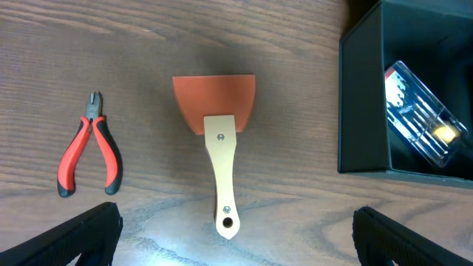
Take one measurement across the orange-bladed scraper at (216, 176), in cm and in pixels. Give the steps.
Real size ≈ 17.1 cm
Edge pixels: (214, 76), (218, 233)
Size in pixels = √((218 - 214)² + (233 - 76)²) = 157 px
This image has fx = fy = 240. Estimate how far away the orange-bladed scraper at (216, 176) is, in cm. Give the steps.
Depth = focal length · real size / size in pixels = 240 · 17.1 / 157 = 26.1 cm
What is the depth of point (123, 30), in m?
0.28
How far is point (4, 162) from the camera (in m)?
0.24
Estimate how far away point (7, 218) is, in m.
0.23
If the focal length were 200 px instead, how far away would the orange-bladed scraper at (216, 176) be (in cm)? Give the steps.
Depth = focal length · real size / size in pixels = 200 · 17.1 / 157 = 21.8 cm
